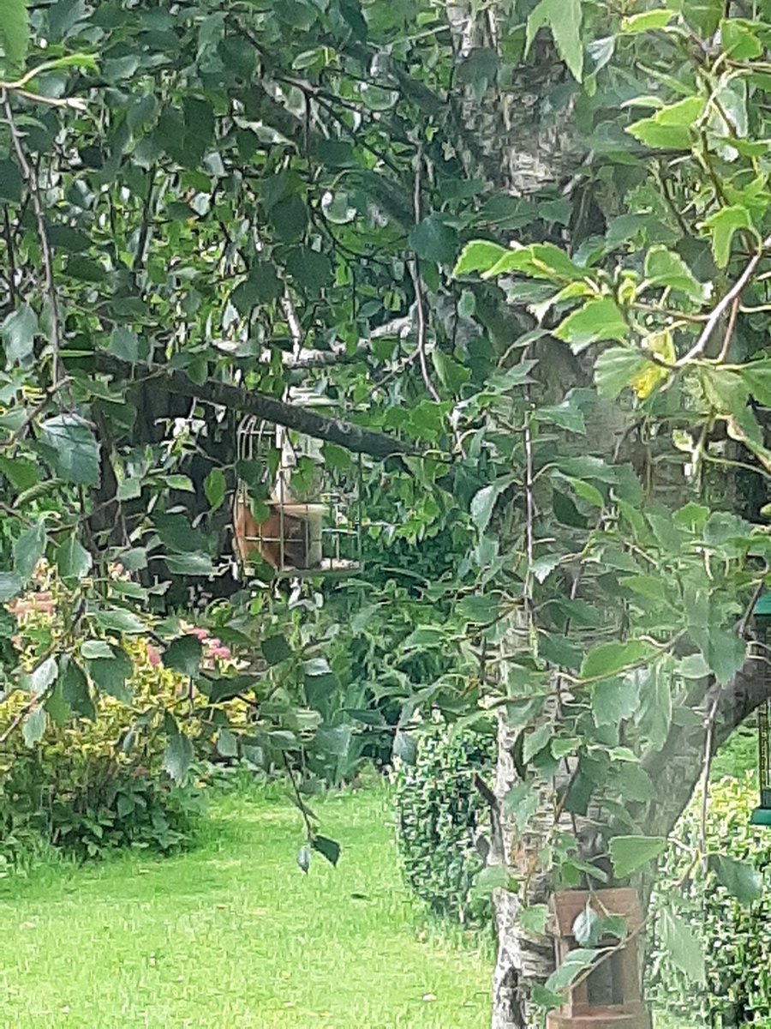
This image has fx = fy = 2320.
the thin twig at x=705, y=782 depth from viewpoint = 7.8 feet.
